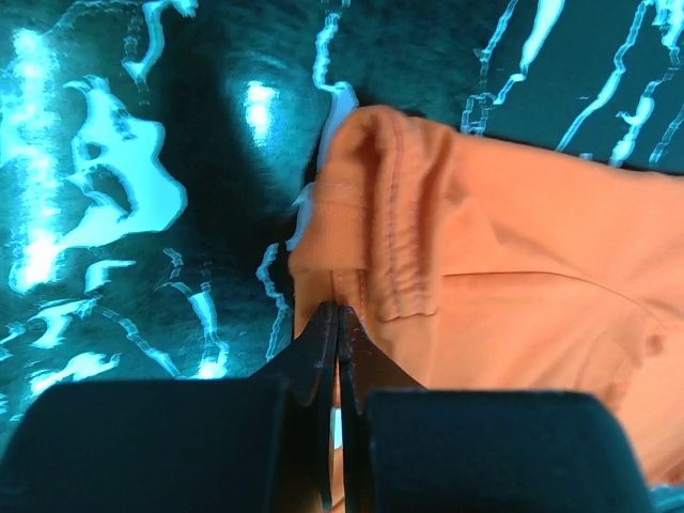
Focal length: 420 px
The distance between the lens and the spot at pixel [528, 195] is 156 mm.
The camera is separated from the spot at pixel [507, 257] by 164 mm.
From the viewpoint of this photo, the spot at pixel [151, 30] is 92 mm away.
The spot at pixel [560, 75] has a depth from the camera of 140 mm.
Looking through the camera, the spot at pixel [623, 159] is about 173 mm away.
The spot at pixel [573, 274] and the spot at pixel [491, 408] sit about 178 mm from each other.
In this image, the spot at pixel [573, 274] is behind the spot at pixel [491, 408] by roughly 152 mm.
